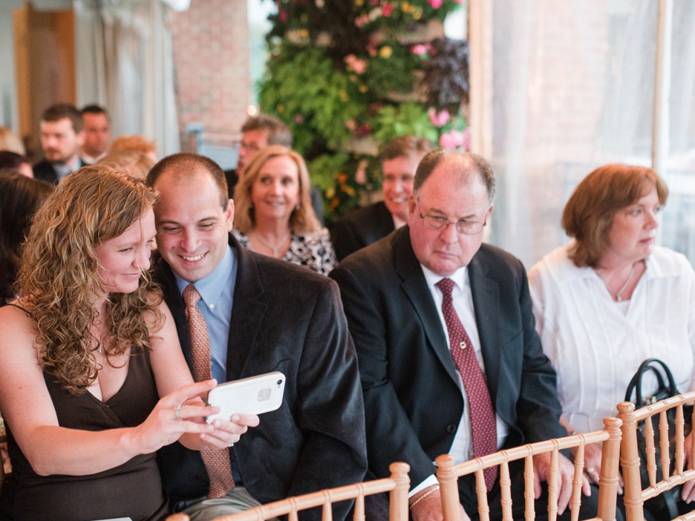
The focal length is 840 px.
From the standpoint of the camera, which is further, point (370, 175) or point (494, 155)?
point (370, 175)

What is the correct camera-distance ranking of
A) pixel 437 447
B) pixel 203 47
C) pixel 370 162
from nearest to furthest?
1. pixel 437 447
2. pixel 370 162
3. pixel 203 47

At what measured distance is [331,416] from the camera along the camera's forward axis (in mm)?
2254

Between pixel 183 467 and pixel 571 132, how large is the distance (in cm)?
288

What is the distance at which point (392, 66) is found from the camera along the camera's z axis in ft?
19.5

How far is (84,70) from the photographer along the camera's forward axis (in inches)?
394

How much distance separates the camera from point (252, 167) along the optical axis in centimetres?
412

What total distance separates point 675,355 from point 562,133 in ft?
5.51

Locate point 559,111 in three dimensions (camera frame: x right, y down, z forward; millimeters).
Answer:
(1079, -760, 4350)

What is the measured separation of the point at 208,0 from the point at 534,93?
607cm

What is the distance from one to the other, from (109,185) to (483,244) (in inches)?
51.5

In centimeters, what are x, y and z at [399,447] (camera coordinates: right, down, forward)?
(15, 54, 242)

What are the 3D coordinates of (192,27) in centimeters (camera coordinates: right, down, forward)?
(-177, -267, 952)

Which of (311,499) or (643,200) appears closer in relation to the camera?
(311,499)

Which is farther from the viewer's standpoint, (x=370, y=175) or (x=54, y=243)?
(x=370, y=175)

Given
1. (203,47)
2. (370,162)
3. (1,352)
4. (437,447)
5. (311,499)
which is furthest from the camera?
(203,47)

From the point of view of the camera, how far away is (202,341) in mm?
2267

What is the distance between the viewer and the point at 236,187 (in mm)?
4178

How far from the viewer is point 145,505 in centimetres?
202

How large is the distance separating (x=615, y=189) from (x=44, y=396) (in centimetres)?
208

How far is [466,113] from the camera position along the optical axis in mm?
5604

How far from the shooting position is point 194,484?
225 cm

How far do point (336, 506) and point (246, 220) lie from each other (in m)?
2.21
